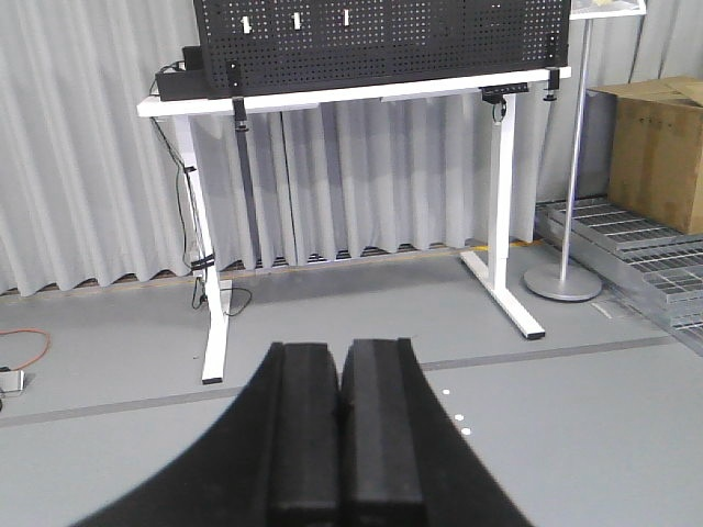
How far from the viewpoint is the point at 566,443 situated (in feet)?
4.435

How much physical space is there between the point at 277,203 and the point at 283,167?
0.545 ft

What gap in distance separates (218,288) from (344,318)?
0.464 metres

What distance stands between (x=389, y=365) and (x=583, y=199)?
2.705 m

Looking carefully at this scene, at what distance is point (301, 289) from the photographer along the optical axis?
2211 millimetres

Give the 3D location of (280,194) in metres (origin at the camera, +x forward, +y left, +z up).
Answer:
(2.229, 0.241, 0.186)

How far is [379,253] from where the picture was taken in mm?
2418

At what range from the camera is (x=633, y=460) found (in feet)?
4.214

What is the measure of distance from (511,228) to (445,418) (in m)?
2.496

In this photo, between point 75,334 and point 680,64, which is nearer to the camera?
point 75,334

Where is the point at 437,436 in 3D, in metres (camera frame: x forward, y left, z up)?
(0.089, -0.016, -0.032)

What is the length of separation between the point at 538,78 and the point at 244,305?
1.303m

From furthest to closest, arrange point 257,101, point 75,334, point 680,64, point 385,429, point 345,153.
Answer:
point 680,64 > point 345,153 > point 75,334 > point 257,101 > point 385,429

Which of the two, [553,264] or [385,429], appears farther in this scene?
[553,264]

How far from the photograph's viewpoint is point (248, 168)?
2.187 metres

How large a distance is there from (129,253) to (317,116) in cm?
97.5

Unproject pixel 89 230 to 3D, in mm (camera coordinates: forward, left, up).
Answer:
(2205, 1008, 40)

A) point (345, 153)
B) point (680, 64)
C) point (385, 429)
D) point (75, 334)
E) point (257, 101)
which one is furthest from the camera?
point (680, 64)

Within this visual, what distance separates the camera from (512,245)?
246.6cm

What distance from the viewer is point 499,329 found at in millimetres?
1841

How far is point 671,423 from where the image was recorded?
1.384 m

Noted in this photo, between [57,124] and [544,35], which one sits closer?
[544,35]

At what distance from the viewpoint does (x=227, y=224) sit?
2.306 meters
